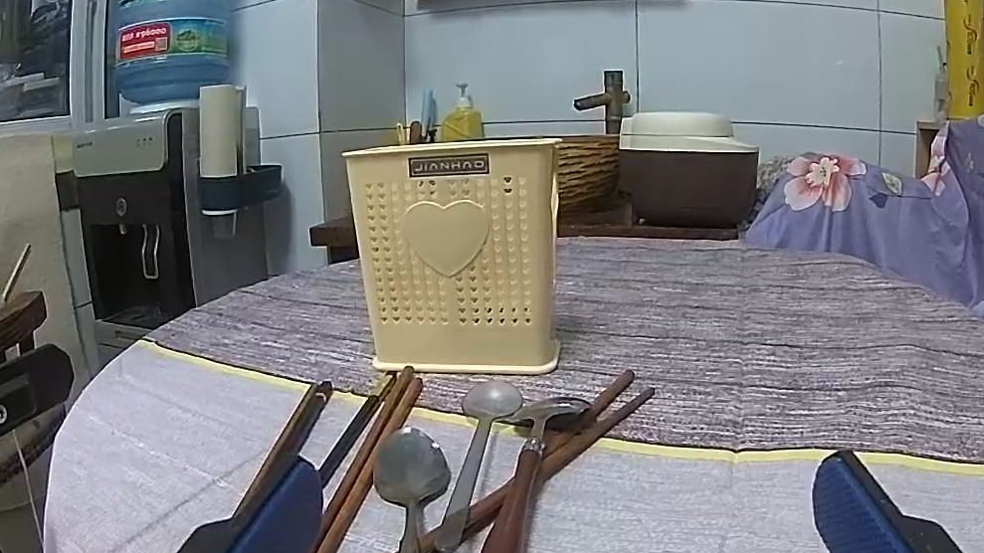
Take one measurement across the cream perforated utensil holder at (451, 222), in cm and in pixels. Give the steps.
Real span ≈ 13.2 cm
Edges: (363, 262), (555, 255)
Span in pixels = sqrt((555 - 363)^2 + (262 - 255)^2) = 192 px
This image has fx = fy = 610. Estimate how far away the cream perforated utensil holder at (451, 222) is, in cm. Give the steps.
Depth = focal length * real span / span in pixels = 610 * 13.2 / 192 = 41.9 cm
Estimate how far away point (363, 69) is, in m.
1.281
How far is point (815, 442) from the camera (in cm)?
30.0
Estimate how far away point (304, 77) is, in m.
1.112
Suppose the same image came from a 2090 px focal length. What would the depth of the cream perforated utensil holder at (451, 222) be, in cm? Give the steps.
Depth = focal length * real span / span in pixels = 2090 * 13.2 / 192 = 143.7 cm
